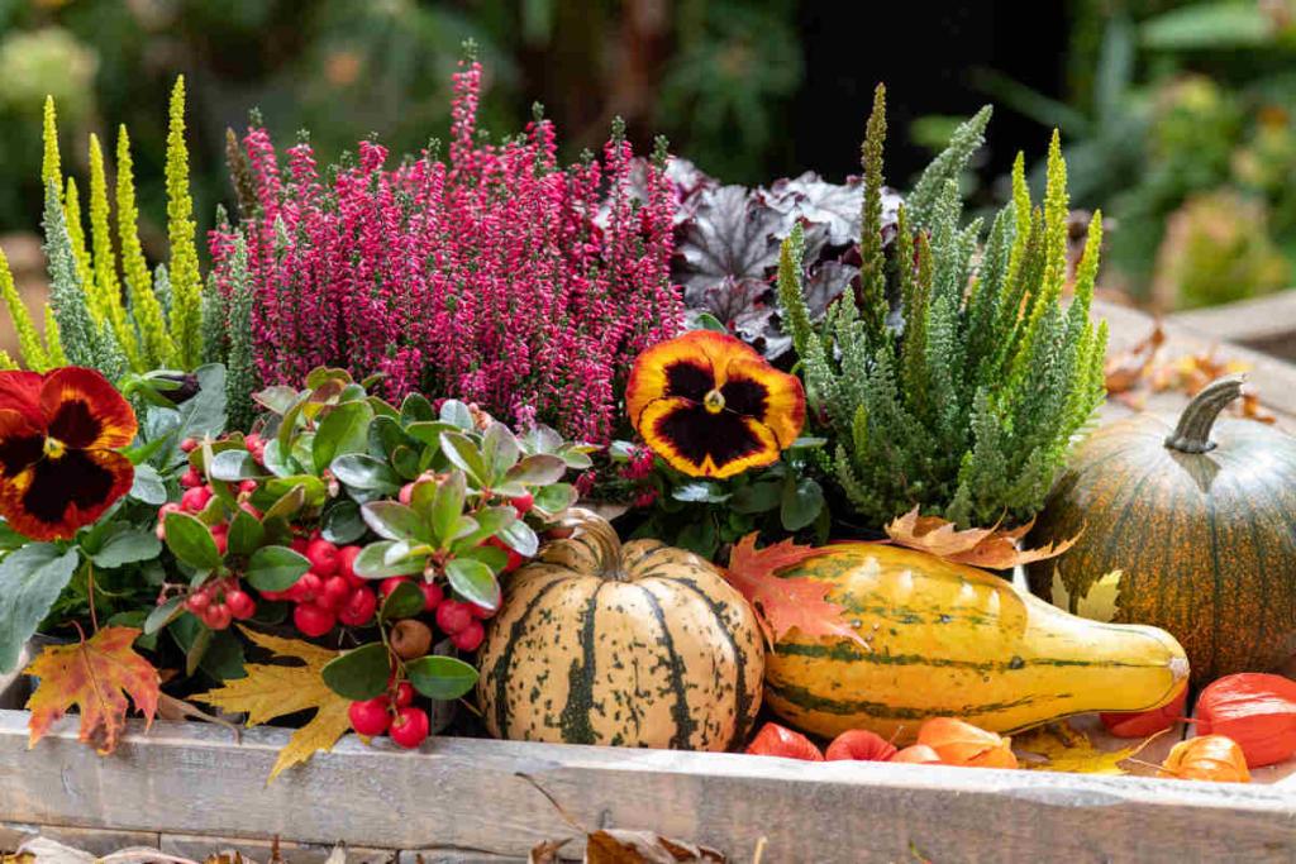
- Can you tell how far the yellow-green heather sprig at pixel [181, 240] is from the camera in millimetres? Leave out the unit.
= 843
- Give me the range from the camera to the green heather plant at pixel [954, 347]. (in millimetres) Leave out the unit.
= 850
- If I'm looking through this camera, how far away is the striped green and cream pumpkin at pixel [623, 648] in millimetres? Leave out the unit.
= 745
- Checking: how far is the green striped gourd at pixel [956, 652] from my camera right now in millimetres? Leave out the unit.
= 793
